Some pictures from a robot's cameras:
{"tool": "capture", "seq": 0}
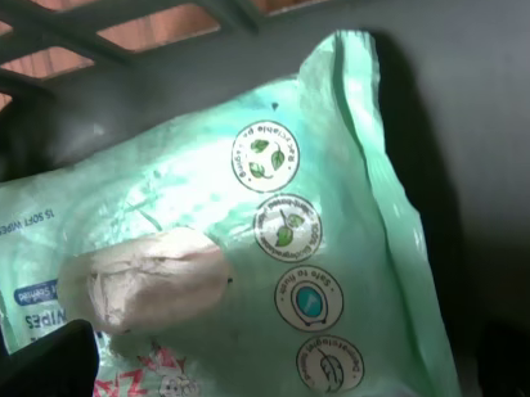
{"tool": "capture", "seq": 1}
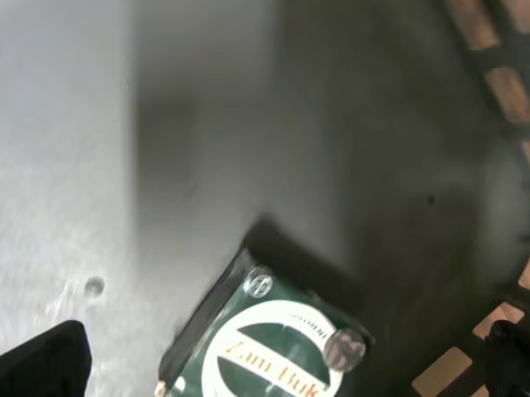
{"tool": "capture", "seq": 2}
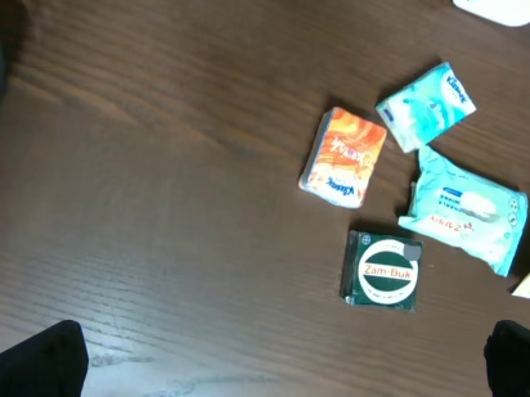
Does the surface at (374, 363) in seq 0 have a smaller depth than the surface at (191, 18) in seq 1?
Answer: yes
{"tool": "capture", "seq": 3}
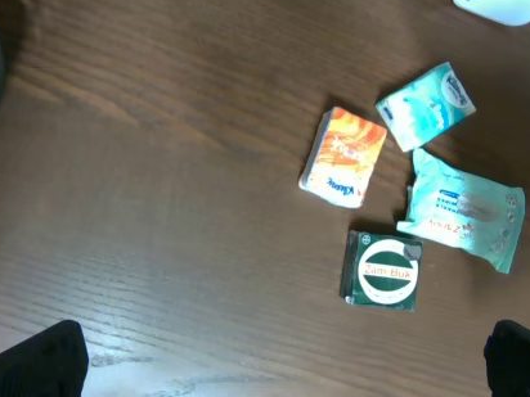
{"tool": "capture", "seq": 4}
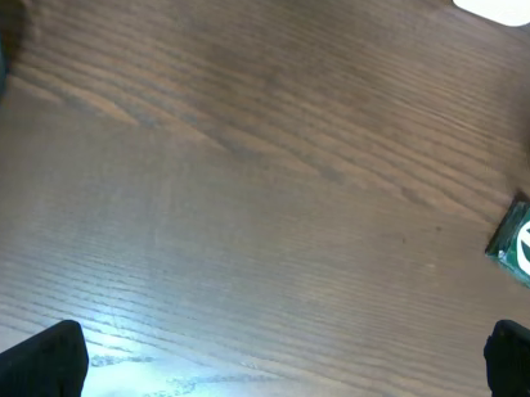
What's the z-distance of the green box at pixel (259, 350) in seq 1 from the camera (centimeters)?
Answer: around 15.8cm
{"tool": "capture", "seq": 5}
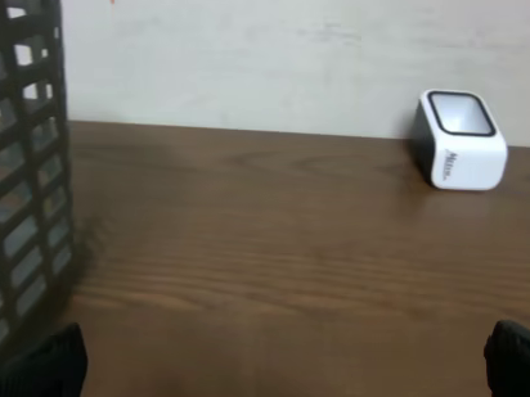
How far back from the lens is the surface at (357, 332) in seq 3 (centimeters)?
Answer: around 37.6cm
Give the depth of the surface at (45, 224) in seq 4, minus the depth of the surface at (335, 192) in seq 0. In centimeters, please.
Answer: 25.0cm
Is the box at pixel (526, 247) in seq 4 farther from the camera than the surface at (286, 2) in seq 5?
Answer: no
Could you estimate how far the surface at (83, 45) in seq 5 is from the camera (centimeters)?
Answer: around 56.7cm
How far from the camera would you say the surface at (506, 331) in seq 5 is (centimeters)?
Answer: around 8.5cm
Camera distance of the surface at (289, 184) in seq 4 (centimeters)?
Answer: around 36.8cm
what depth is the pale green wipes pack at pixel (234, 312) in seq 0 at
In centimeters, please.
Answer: around 9.1cm
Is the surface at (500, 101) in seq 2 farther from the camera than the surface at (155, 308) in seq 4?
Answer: yes
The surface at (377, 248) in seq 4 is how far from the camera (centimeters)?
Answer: around 38.1cm
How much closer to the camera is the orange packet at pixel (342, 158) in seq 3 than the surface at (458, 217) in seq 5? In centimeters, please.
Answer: 10.0cm
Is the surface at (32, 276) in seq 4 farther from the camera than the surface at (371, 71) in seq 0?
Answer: yes
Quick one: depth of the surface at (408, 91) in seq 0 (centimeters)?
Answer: around 9.7cm
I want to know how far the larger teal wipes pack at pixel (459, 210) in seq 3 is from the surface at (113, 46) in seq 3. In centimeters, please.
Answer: around 32.5cm
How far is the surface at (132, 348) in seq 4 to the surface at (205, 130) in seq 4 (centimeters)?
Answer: around 18.9cm
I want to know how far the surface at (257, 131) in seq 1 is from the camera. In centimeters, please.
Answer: around 17.0cm
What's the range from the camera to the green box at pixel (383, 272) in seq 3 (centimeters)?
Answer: around 35.5cm
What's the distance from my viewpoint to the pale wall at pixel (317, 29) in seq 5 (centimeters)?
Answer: around 54.7cm
